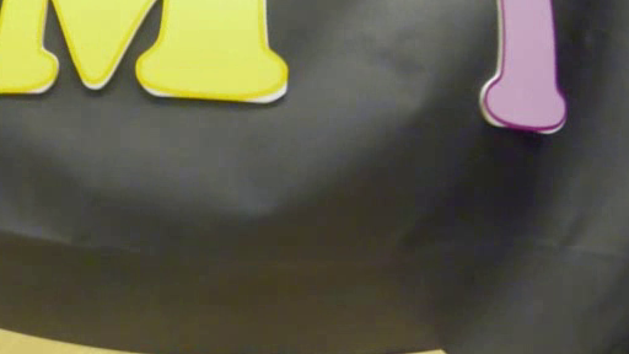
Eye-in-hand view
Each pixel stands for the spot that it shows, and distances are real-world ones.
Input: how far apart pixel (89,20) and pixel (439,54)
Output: around 0.367 meters
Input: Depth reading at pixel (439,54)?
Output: around 0.384 meters
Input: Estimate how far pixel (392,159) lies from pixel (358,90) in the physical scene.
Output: around 0.083 meters
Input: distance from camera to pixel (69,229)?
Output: around 0.336 meters
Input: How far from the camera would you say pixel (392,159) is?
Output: around 0.395 meters
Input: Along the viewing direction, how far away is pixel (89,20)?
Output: around 0.331 meters
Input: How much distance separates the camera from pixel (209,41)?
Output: around 0.358 meters
